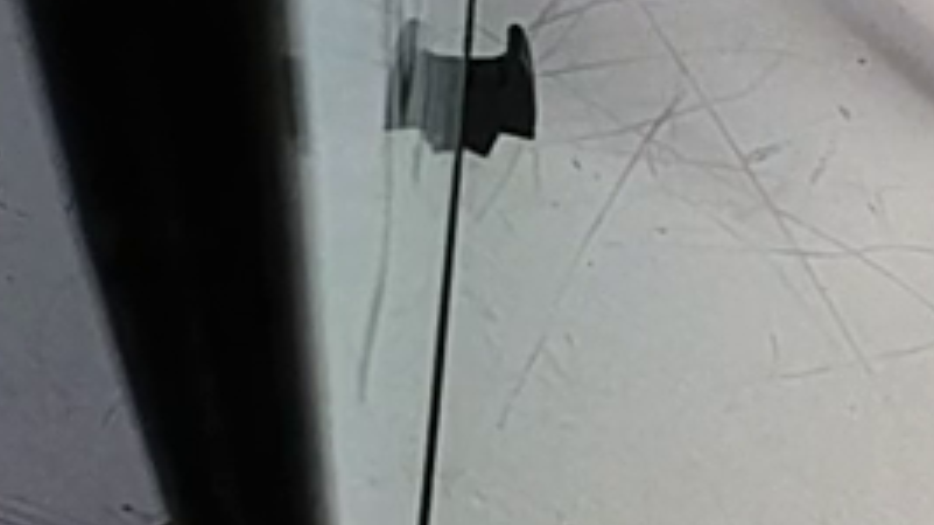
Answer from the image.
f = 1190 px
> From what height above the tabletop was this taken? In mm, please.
206 mm.
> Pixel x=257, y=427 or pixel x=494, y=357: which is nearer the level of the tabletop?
Pixel x=494, y=357.
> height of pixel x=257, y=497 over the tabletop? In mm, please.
160 mm.
